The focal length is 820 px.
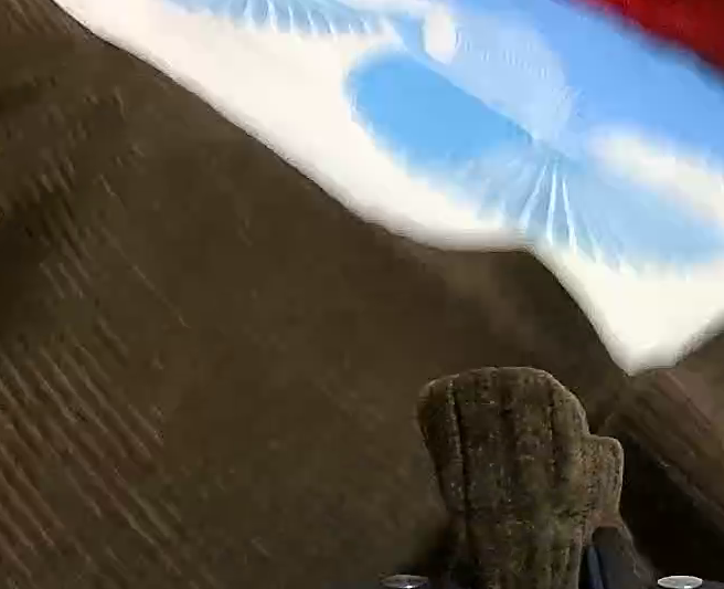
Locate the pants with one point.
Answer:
(520, 483)

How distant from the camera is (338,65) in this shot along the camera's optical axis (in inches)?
22.06

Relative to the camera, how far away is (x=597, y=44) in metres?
0.825

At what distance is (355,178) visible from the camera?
0.442 m

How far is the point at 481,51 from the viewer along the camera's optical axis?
0.679m

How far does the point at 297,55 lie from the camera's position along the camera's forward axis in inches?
21.82

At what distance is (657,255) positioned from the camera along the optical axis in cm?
47.9

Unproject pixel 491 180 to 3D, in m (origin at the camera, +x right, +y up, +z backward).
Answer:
(0.077, 0.069, -0.491)

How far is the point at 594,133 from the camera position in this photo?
60.9 centimetres

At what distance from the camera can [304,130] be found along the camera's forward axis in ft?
1.543
